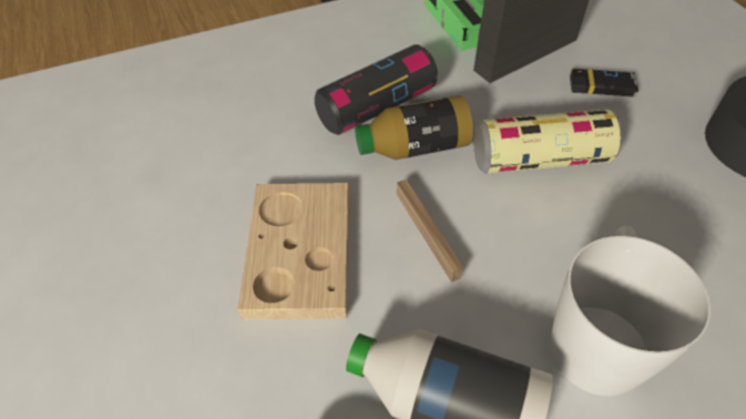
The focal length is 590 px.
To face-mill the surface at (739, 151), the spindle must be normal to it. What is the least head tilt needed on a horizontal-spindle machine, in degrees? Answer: 0
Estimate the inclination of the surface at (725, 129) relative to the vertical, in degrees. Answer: 0
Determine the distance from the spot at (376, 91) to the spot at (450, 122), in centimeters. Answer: 8.8
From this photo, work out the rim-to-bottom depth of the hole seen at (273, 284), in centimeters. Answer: 1.0
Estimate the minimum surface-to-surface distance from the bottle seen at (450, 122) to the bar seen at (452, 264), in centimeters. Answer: 2.9
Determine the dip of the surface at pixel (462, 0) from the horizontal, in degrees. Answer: 0
